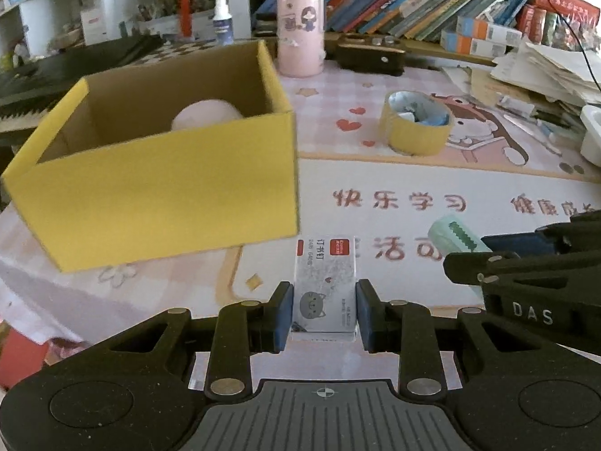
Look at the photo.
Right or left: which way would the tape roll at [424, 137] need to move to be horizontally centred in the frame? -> left
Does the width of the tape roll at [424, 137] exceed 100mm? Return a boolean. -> false
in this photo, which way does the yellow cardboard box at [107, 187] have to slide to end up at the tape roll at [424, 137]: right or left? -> right
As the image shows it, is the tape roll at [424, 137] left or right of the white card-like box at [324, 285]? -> right
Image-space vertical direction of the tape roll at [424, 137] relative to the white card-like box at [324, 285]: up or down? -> up
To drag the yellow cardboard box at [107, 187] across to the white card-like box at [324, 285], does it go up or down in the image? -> down
